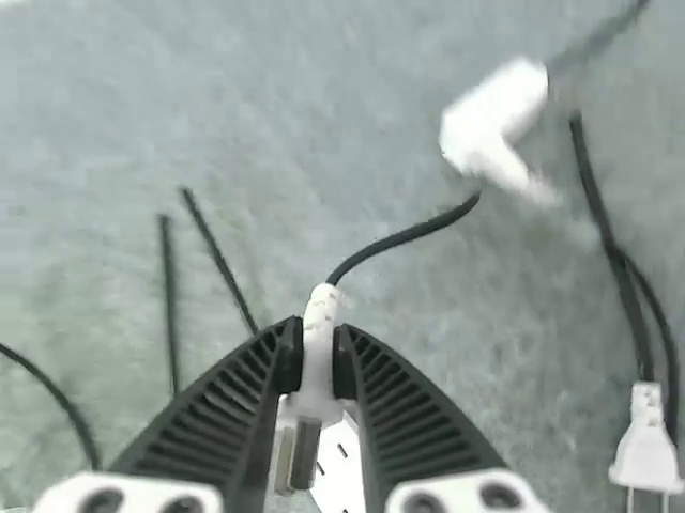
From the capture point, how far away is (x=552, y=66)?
24.8 centimetres

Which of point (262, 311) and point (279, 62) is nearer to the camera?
point (262, 311)

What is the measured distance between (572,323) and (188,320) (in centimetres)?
19.0

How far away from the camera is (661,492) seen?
0.612 feet

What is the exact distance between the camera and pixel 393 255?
24.1 centimetres

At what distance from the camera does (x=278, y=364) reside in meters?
0.115

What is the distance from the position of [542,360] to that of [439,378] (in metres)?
0.046

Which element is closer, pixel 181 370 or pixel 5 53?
pixel 181 370

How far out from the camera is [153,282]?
0.269 metres

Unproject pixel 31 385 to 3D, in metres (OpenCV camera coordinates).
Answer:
(-0.178, 0.071, 0.269)

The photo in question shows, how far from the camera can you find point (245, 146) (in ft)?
0.917

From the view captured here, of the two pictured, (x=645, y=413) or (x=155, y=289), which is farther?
(x=155, y=289)

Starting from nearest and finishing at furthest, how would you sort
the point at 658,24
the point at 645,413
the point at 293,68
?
the point at 645,413, the point at 658,24, the point at 293,68

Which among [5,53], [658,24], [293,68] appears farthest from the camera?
[5,53]

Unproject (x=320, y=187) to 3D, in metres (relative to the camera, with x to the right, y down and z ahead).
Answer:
(-0.017, -0.038, 0.261)

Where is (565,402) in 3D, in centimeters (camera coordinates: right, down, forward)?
(9.2, 6.2, 20.8)

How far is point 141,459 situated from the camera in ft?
0.266

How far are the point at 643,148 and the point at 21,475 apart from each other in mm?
357

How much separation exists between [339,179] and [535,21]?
0.133m

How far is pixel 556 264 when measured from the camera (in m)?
0.223

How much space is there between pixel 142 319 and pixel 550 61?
10.05 inches

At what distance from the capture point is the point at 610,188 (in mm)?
227

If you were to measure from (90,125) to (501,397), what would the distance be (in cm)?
29.3
